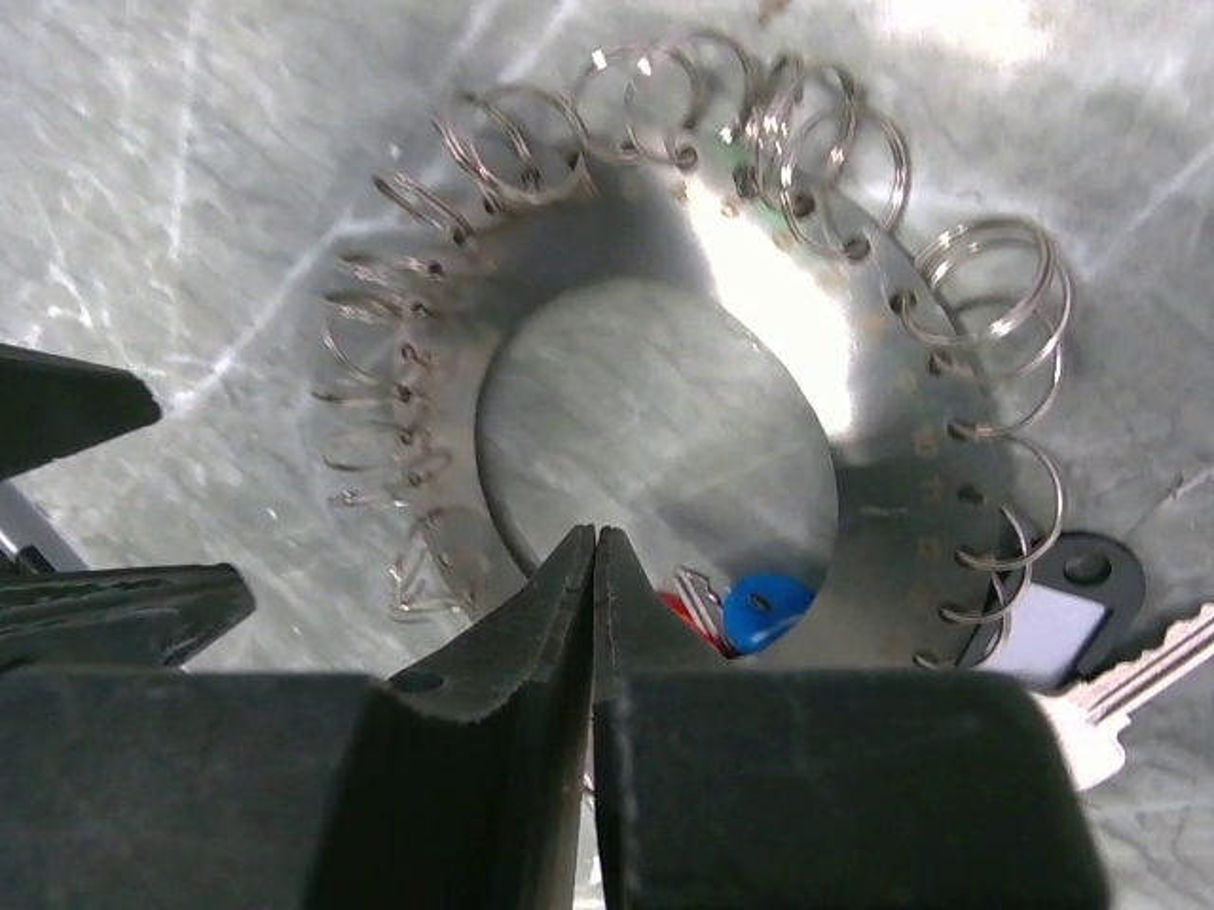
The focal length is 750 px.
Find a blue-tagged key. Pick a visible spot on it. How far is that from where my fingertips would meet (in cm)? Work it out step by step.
Where the fingertips would meet: at (594, 544), depth ≈ 14.9 cm
Blue-tagged key: at (765, 605), depth ≈ 15.7 cm
Forward = object depth - fingertip depth = 15.7 - 14.9 = 0.8 cm
Right of the fingertips ≈ 3.6 cm
Down from the fingertips ≈ 1.4 cm
Total distance = √(forward² + right² + down²) = √(0.8² + 3.6² + 1.4²) = 3.9 cm
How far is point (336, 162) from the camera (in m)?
0.173
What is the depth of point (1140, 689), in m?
0.130
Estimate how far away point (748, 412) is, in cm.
14.7
